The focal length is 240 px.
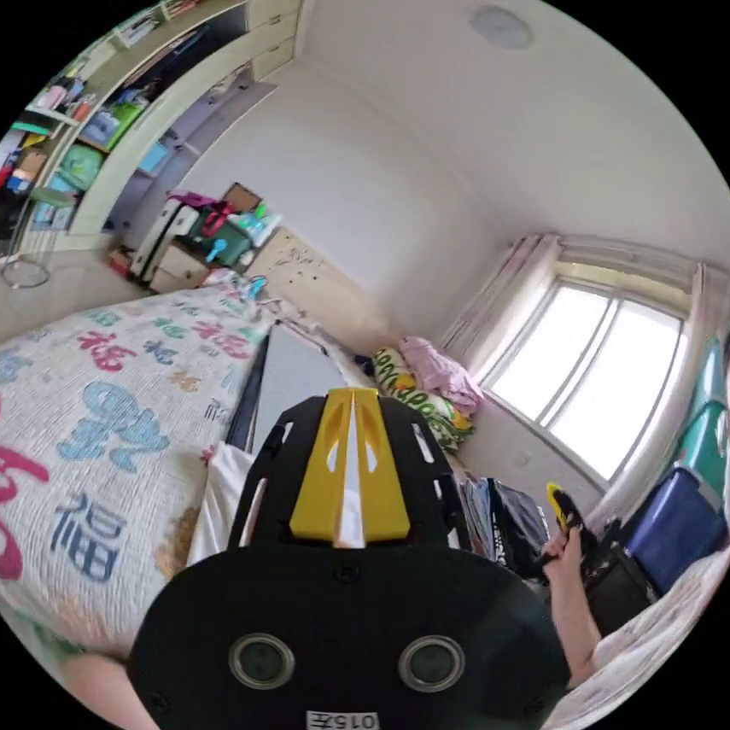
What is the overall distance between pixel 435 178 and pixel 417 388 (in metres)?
3.158

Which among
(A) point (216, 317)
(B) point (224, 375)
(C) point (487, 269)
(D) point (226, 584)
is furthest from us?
(C) point (487, 269)

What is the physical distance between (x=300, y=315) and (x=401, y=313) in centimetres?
152.9

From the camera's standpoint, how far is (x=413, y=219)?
122.26 inches

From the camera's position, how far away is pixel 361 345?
337.4cm

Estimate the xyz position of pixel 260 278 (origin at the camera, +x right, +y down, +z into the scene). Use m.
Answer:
(-1.051, -0.897, 2.249)

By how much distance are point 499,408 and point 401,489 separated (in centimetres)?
265.2

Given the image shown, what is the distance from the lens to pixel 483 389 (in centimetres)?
275.9

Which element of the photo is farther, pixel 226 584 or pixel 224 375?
pixel 224 375

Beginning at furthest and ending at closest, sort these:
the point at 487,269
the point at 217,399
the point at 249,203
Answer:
the point at 487,269
the point at 249,203
the point at 217,399

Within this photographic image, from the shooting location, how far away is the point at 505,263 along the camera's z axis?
3.101 m

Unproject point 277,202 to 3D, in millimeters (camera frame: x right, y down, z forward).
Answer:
(-1093, -2109, 2591)

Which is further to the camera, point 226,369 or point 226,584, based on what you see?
point 226,369

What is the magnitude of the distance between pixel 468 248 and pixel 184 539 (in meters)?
4.318

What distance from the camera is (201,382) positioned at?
639 millimetres

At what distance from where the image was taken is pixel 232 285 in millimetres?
2074

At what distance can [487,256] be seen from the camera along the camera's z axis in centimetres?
357.3

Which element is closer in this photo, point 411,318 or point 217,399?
point 217,399

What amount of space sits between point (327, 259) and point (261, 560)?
3.307 m

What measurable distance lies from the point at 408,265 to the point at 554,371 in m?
2.368

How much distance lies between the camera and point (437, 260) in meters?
3.392

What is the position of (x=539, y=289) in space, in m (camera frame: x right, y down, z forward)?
(2.340, -1.055, 2.690)

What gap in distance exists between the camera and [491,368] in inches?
113.21
